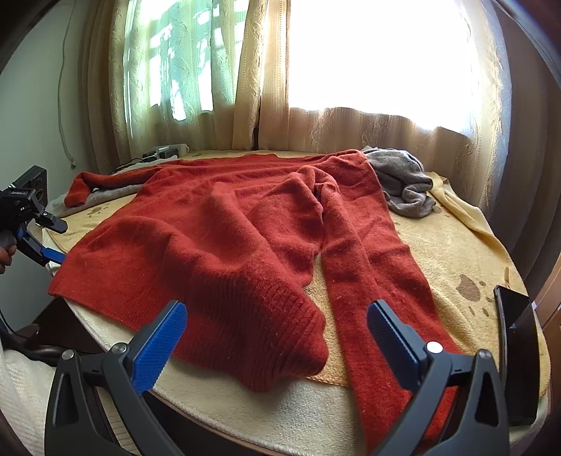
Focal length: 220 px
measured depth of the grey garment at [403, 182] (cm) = 34.1
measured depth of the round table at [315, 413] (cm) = 9.8
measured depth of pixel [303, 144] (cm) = 62.9
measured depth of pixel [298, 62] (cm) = 47.6
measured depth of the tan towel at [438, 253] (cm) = 22.0
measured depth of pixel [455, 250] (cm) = 22.2
